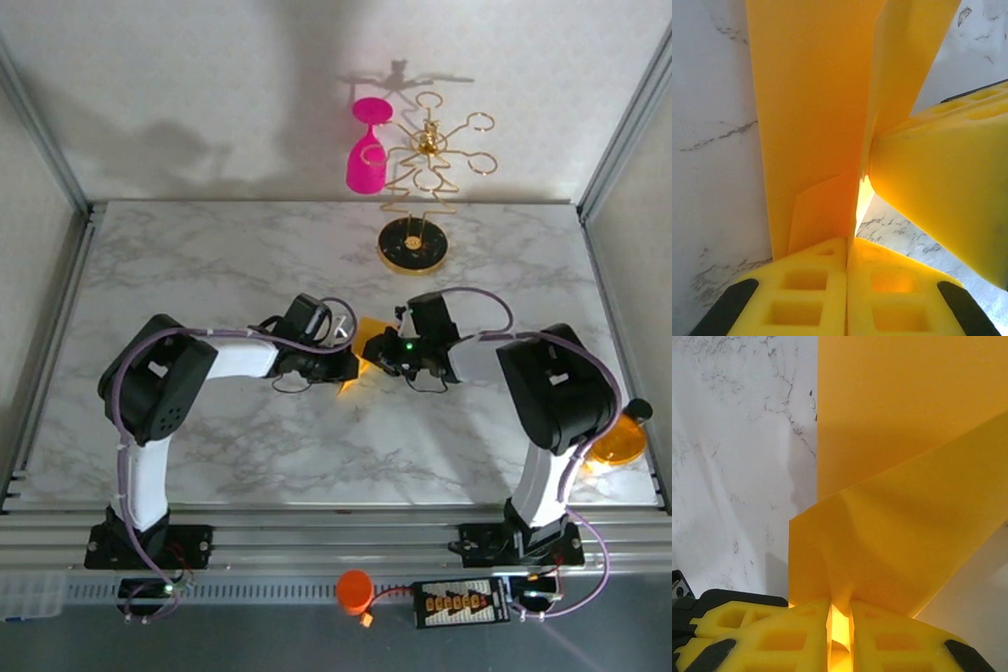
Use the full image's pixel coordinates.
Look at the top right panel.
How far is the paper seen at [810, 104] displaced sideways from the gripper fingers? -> Best guess: 1.1 cm to the left.
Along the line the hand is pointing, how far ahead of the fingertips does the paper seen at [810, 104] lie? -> Still 1.0 cm.
